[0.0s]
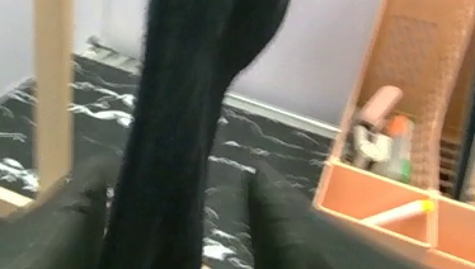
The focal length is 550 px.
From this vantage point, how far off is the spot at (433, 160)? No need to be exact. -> 50 centimeters
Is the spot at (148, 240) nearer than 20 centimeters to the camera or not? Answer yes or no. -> Yes
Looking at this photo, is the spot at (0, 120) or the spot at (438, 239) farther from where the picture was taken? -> The spot at (0, 120)
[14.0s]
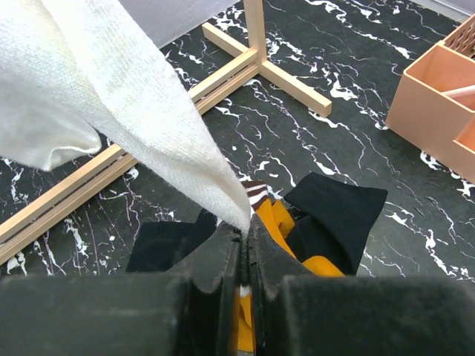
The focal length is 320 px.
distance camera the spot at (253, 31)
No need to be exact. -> 44 centimeters
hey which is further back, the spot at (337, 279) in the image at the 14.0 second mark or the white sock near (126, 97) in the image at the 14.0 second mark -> The white sock near (126, 97) in the image at the 14.0 second mark
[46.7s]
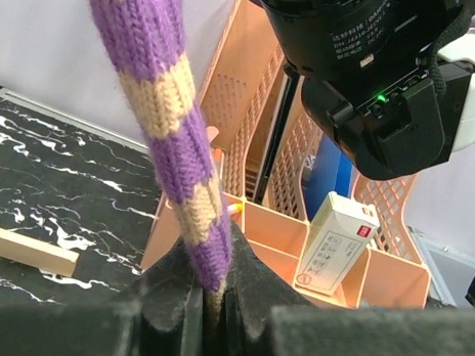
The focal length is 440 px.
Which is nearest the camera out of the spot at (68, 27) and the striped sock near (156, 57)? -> The striped sock near (156, 57)
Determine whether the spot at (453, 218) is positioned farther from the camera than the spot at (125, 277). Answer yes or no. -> Yes
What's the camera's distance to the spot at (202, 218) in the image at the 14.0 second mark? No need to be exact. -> 34 centimeters
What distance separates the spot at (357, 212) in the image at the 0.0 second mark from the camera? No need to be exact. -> 46 centimeters
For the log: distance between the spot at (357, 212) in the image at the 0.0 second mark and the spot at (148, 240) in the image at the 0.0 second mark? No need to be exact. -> 38 centimeters
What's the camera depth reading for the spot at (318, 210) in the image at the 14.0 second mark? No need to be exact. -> 33 centimeters
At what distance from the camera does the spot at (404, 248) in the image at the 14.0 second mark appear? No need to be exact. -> 33 centimeters
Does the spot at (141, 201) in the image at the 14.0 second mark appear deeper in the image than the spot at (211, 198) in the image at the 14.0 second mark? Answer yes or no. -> Yes
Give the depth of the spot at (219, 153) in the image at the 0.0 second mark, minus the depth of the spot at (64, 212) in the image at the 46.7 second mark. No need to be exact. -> 10 centimeters
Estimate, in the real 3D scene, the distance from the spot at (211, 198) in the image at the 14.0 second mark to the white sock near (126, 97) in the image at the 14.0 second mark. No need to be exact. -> 4 centimeters
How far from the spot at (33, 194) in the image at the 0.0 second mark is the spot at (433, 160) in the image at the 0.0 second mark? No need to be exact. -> 36 centimeters
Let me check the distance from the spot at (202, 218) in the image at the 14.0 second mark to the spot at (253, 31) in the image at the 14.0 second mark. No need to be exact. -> 27 centimeters
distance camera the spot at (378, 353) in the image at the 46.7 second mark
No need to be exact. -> 3 centimeters
